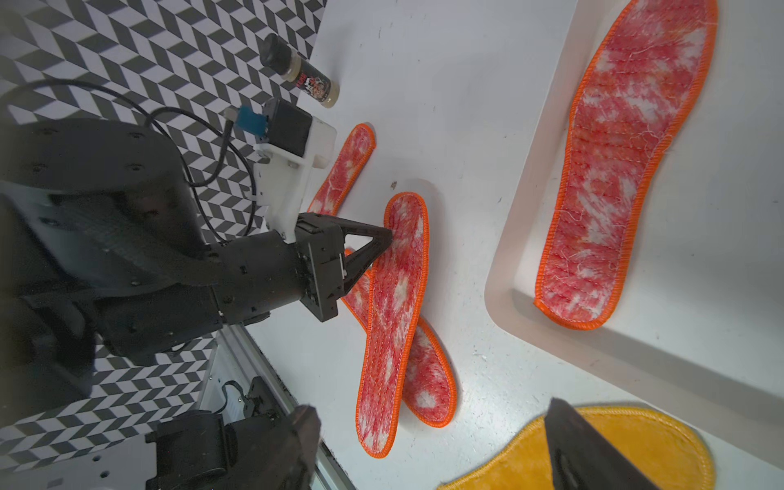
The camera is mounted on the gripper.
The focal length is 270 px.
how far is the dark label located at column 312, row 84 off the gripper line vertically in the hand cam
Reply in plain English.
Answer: 11.9 cm up relative to the gripper axis.
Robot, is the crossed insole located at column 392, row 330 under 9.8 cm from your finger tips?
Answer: no
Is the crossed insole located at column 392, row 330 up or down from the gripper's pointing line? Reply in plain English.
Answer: In the gripper's frame, pointing straight at the crossed insole located at column 392, row 330 requires the gripper to move down.
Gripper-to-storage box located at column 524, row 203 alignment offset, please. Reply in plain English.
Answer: 9.0 cm to the right and 2.4 cm up should do it.
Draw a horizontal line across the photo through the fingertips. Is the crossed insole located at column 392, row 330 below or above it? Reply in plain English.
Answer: The crossed insole located at column 392, row 330 appears above the fingertips in the photo.
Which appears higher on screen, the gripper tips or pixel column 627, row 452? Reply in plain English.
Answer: The gripper tips are higher in the shot.
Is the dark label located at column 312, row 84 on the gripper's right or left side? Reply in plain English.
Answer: The dark label located at column 312, row 84? left.
